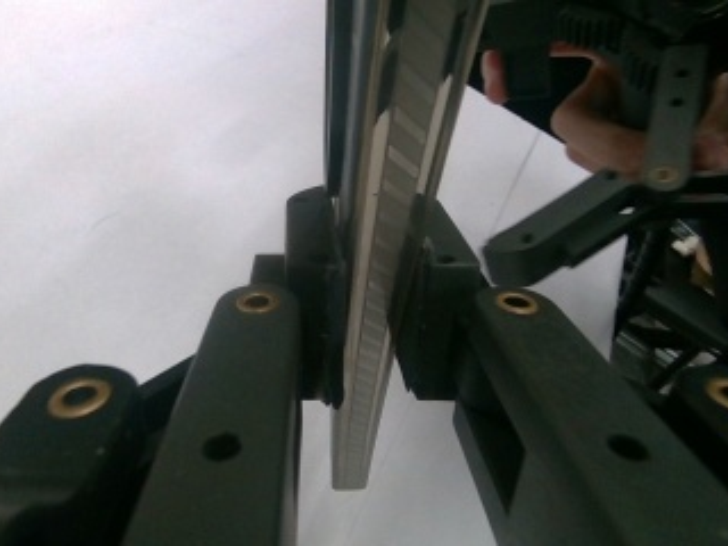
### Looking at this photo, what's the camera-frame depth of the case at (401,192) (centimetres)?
Maybe 8.1 cm.

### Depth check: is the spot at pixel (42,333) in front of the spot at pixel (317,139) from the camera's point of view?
Yes.

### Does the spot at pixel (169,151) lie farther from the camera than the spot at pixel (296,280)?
Yes.

